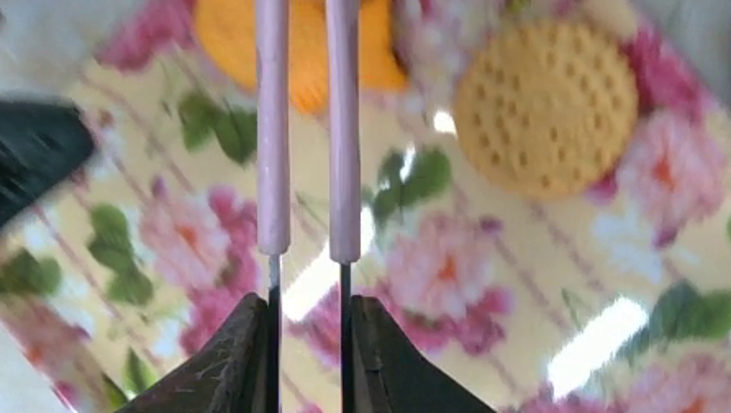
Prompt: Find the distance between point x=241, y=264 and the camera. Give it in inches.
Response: 8.9 in

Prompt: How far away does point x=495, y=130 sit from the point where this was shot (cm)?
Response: 19.3 cm

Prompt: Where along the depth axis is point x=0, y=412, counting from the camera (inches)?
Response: 10.3 in

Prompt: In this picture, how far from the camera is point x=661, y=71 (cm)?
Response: 18.4 cm

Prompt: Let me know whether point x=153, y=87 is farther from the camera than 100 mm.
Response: Yes

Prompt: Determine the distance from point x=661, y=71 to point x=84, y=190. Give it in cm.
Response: 17.9 cm

